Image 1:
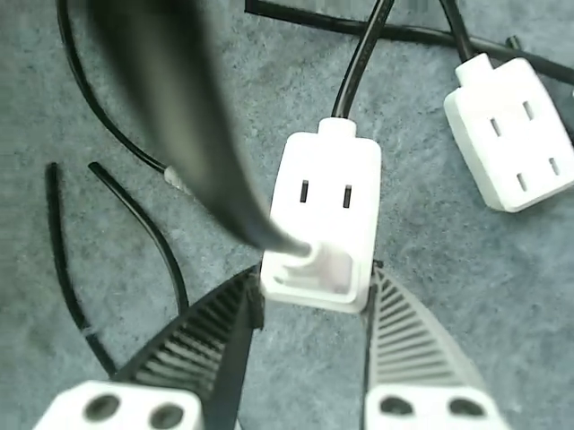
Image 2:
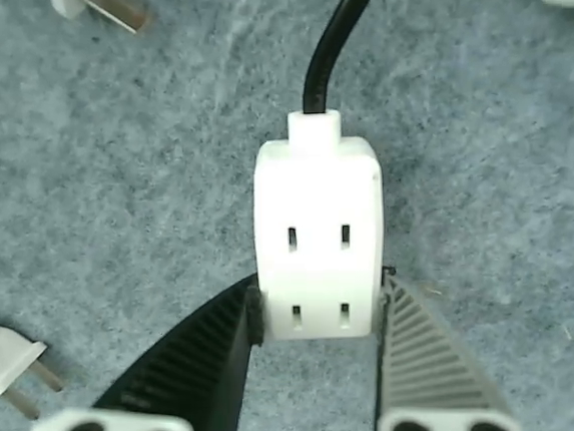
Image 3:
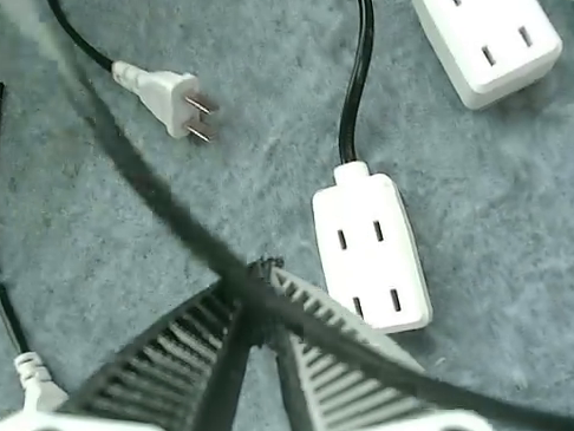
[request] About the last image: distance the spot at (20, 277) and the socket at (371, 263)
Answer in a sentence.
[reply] My estimate is 15.7 cm.
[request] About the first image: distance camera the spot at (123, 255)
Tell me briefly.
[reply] Somewhere near 20.7 cm.
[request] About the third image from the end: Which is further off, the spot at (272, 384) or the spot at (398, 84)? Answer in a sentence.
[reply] The spot at (272, 384) is farther.
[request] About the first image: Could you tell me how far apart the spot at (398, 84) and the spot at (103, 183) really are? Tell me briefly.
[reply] Approximately 14.7 cm.
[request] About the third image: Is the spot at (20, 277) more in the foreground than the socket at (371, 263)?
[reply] nope
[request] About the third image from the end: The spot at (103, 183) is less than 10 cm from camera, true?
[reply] nope
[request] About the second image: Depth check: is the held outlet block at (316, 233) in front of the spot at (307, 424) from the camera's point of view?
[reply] yep
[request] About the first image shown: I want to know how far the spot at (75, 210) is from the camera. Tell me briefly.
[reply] 20.9 cm, roughly.
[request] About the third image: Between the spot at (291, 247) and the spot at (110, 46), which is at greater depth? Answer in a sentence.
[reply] The spot at (110, 46) is the more distant one.
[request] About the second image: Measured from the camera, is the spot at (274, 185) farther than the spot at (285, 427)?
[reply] nope
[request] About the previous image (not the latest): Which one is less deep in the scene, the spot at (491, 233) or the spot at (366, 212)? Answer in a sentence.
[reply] The spot at (366, 212) is closer.
